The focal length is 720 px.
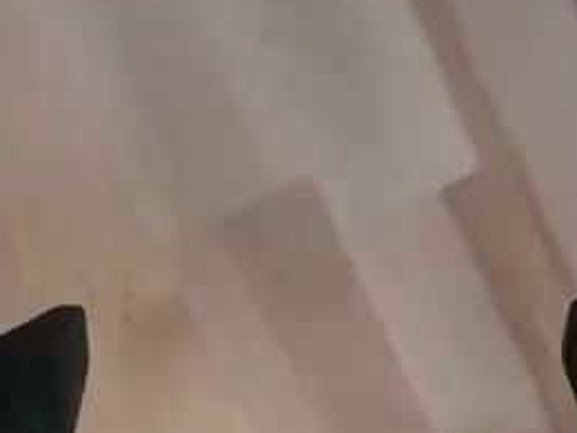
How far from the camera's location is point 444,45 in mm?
193

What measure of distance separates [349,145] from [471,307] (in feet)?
0.185

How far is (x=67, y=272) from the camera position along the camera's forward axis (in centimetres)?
17.8

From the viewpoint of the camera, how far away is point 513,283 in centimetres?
20.2

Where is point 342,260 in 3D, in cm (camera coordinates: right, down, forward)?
(1.4, 1.2, 19.2)

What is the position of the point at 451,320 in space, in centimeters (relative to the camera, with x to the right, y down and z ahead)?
(4.5, 2.9, 19.9)

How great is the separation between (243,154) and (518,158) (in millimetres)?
76

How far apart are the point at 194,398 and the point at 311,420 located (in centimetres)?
3.2

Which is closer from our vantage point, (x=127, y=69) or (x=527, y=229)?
(x=127, y=69)

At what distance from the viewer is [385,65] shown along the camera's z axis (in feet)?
0.624

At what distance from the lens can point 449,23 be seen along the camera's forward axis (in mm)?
193

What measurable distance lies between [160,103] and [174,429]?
8.3cm

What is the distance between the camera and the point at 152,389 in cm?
18.4

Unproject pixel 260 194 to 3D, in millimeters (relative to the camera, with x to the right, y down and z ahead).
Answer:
(-7, -6, 186)

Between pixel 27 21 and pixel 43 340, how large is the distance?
4.23 inches

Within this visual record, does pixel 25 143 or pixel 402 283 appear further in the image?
pixel 402 283

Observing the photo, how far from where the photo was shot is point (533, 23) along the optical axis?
198mm

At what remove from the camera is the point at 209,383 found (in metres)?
0.187

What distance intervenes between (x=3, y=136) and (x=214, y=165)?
51 millimetres

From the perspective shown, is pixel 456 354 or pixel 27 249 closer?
pixel 27 249

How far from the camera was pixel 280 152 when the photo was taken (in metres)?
0.186
